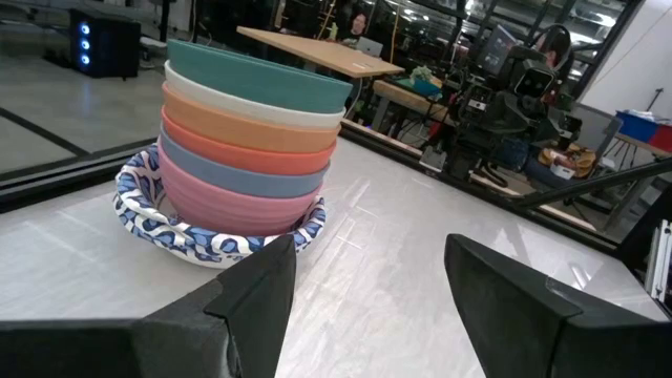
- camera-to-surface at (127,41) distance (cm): 257
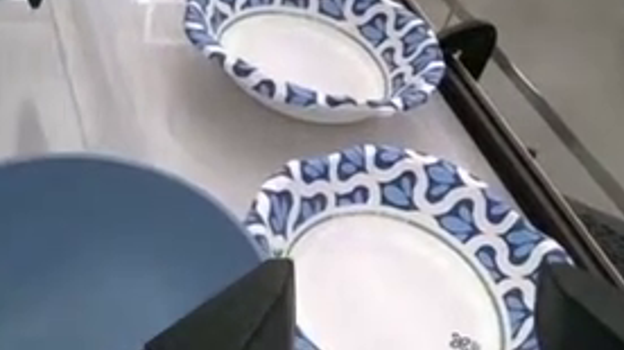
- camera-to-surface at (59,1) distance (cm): 55
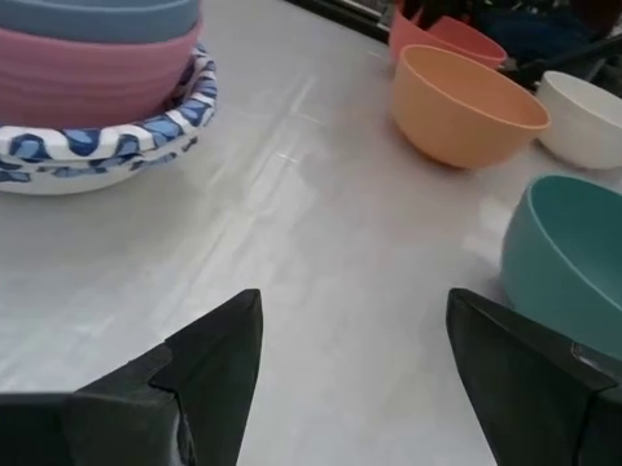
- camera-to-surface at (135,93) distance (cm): 19
